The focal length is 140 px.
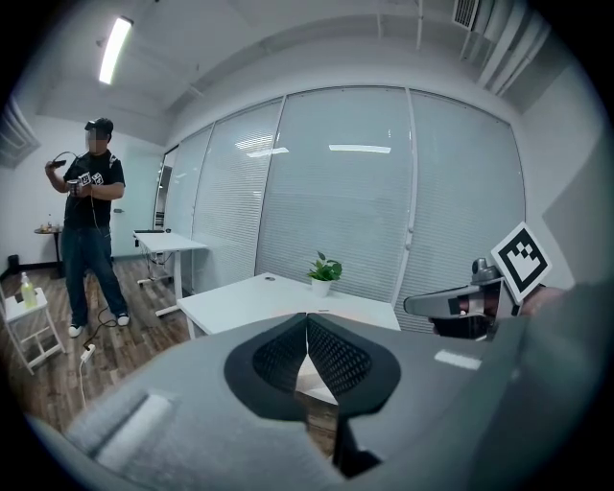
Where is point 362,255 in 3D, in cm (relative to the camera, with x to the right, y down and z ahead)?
(37.4, 7.7, 91.9)

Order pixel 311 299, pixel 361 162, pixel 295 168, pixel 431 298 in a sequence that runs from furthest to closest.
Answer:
pixel 295 168 → pixel 361 162 → pixel 311 299 → pixel 431 298

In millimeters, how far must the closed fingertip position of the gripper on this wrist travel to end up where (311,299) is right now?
603

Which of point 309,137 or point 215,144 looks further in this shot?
point 215,144

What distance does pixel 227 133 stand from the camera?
1332 millimetres

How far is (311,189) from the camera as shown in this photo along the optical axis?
102.0 cm

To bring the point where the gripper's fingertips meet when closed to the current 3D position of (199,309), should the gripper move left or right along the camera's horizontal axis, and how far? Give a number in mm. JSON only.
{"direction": "left", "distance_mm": 393}

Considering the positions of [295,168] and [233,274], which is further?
[233,274]

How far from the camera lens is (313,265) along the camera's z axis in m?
1.037

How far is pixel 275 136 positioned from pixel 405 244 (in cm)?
134.6

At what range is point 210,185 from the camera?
141.3cm

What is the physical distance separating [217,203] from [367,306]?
5.291ft

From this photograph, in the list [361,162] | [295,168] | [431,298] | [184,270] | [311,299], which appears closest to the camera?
[431,298]

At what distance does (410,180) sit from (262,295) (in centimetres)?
111.5

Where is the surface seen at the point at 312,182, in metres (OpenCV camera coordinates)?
(0.049, -0.451, 1.015)

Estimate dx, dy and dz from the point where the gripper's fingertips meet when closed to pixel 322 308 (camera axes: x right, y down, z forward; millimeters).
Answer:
(67, 230, 491)

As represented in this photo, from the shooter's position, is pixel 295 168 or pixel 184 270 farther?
pixel 184 270

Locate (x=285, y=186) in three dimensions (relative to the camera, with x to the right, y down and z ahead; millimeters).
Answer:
(-159, -453, 1089)

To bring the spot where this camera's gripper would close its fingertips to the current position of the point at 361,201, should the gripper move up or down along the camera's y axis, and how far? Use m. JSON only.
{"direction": "up", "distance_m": 0.334}

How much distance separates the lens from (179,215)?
168.5cm

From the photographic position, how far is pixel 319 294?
699 millimetres

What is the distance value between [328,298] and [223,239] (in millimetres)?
1190

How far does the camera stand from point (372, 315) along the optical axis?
0.569m

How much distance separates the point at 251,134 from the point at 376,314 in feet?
5.821

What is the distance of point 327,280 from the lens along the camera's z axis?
69.0cm

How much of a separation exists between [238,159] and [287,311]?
4.776ft

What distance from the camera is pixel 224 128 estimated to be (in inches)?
53.69
